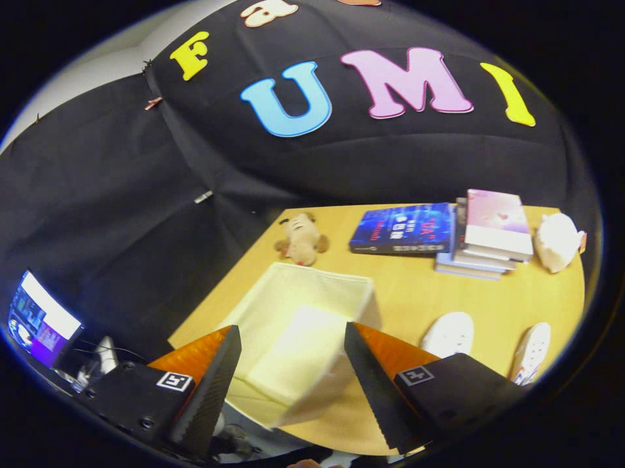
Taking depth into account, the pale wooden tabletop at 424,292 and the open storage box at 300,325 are 281 mm apart.
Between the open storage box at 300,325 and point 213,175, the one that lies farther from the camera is point 213,175.
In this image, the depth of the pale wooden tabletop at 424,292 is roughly 398 mm.
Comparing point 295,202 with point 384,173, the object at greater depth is point 295,202.
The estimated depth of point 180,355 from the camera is 80 mm.
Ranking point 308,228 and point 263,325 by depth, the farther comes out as point 308,228.
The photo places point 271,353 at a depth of 379 mm.
